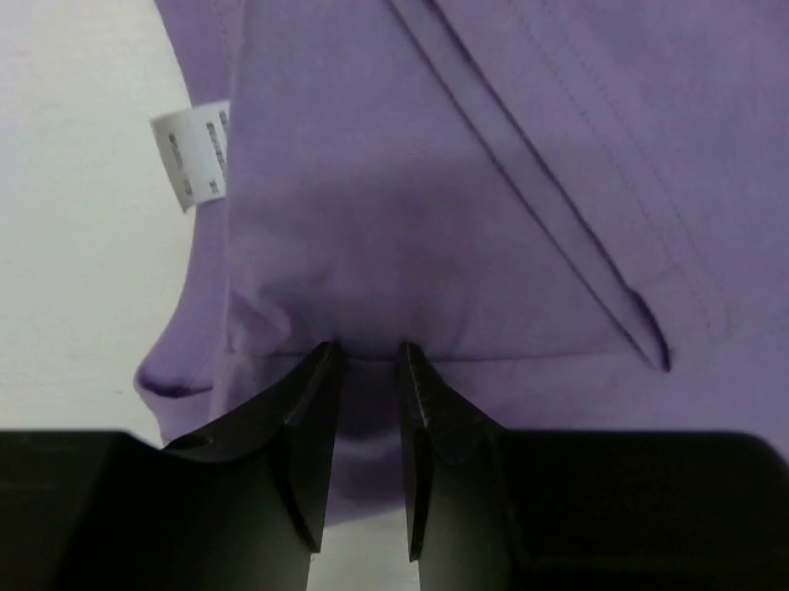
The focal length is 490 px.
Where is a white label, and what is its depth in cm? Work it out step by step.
Pixel: (190, 136)
Edges: (189, 110), (213, 199)
Apparent size = sqrt((213 - 189)^2 + (199 - 110)^2) = 92 px
Actual size ≈ 2.5 cm
Depth = focal length * actual size / apparent size = 490 * 2.5 / 92 = 13.3 cm
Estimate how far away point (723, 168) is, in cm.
12.1
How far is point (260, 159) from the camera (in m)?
0.13
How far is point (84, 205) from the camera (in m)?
0.15
